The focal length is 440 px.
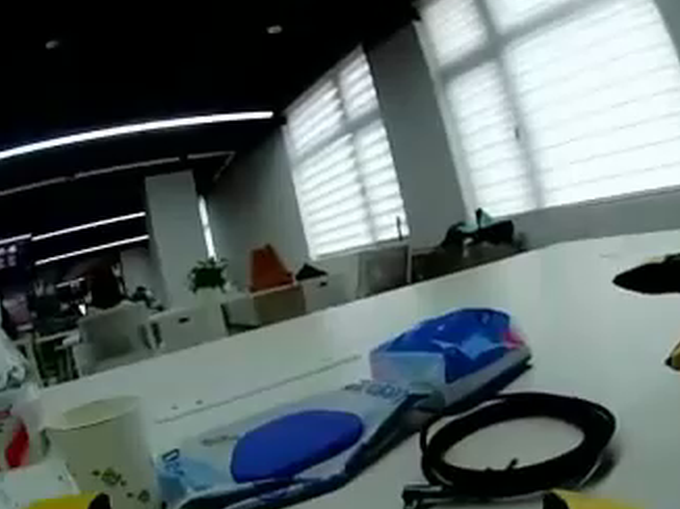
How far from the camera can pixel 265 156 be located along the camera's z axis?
595.8 centimetres

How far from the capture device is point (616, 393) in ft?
0.95

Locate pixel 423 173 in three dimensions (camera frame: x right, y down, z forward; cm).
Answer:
(70.0, -69.1, 363.5)

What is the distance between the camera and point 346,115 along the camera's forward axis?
4.46m

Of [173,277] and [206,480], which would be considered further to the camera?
[173,277]

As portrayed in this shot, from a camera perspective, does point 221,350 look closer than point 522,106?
Yes

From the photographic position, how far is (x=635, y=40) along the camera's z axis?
70.16 inches

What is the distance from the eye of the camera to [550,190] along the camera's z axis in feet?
8.44

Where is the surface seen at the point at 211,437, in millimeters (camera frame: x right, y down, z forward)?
(-112, 157, 345)

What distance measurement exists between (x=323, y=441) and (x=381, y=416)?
49 millimetres

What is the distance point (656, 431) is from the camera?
0.702 feet

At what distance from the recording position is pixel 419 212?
12.372ft

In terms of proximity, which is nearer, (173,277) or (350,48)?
(350,48)

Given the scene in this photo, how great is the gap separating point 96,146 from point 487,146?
423.1 cm

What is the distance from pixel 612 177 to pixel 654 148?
13.05 inches

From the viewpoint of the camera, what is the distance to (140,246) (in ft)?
18.00

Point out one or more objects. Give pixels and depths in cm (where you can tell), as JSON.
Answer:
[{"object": "coiled black cable", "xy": [512, 443]}, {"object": "white cup", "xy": [107, 458], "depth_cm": 22.7}, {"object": "bright blue packet", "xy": [454, 350], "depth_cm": 36.3}, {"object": "dark blue disc", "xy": [283, 449], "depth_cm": 31.0}]

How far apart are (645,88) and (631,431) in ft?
7.82
